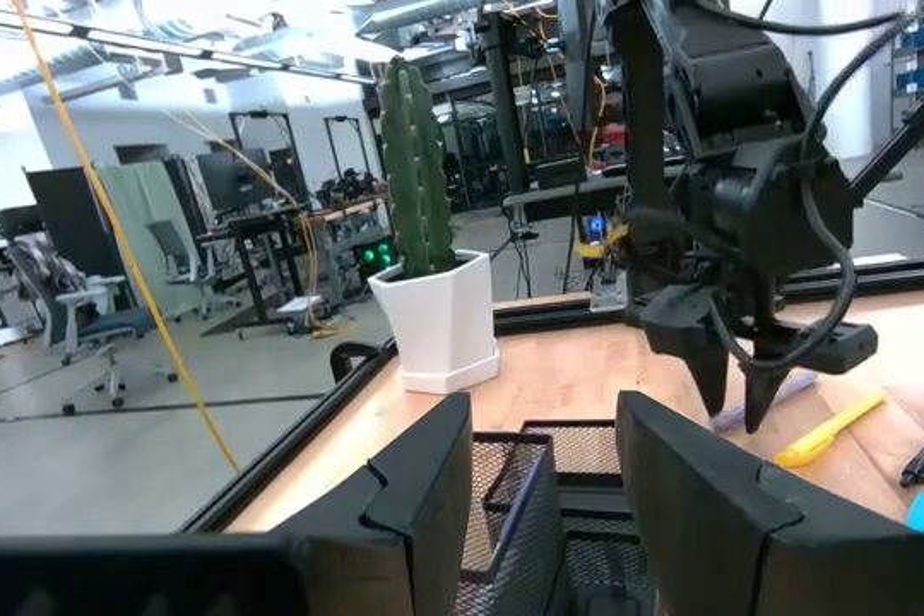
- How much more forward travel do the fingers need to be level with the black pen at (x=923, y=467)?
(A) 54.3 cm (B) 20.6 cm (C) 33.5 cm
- B
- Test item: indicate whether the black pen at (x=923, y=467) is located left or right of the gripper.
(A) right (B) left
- A
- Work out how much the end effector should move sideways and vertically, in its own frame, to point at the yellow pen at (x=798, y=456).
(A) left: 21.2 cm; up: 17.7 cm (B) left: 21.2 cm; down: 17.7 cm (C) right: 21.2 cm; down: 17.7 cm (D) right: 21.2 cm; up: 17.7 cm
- C
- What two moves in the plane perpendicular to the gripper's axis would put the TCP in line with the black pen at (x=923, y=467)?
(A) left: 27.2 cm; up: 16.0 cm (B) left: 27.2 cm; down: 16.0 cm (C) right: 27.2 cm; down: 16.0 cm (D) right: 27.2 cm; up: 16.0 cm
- C
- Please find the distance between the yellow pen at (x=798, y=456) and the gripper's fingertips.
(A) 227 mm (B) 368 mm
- B
